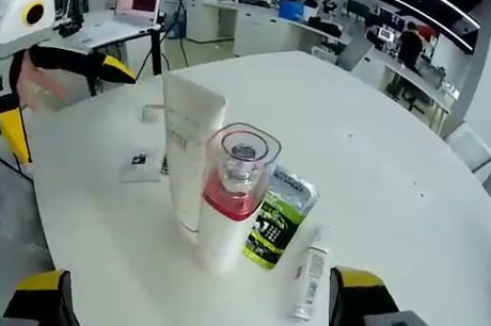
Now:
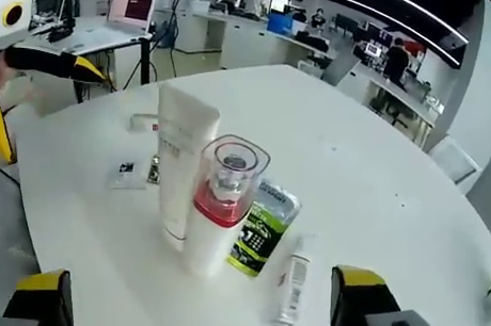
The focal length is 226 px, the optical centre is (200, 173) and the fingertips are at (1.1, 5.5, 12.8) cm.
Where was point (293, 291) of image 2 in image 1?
[310, 285]
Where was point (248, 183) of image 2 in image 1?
[259, 174]
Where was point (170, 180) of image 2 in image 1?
[179, 172]
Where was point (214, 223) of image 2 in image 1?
[224, 216]
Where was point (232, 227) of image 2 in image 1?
[244, 220]
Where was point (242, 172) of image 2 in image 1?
[252, 162]
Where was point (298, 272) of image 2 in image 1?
[315, 264]
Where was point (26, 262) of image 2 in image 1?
[40, 259]
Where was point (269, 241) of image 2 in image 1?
[286, 232]
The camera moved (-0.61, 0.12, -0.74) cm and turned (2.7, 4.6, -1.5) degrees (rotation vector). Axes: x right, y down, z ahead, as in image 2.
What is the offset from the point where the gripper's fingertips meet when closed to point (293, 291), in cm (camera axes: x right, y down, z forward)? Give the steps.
Same point in image 1: (310, 285)
Lens distortion: too large to triangulate
Depth ≈ 20.4 cm
Right of the camera ≈ 10.0 cm
Down from the camera ≈ 12.8 cm
From the fingertips = (right, down, depth) − fingertips = (10.0, 12.8, 20.4) − (1.1, 5.5, 12.8) = (8.9, 7.3, 7.6) cm
Between the fingers? no
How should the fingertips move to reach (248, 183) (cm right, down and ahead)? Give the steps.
Same point in image 1: (259, 174)
Lens distortion: small
Corrected for the turn = (259, 174) rotated by (-2.7, -4.6, 1.5) degrees = (240, 186)
Shift in x = 240 − 248 = -8 px, too small to triangulate
Depth ≈ 14.4 cm
Right of the camera = (x − centre x) × depth / focal length = (248 − 200) × 14.4 / 226 = 3.1 cm
Down from the camera = (y − centre y) × depth / focal length = (183 − 173) × 14.4 / 226 = 0.6 cm
From the fingertips = (right, down, depth) − fingertips = (3.1, 0.6, 14.4) − (1.1, 5.5, 12.8) = (2.0, -4.9, 1.6) cm
Between the fingers? no
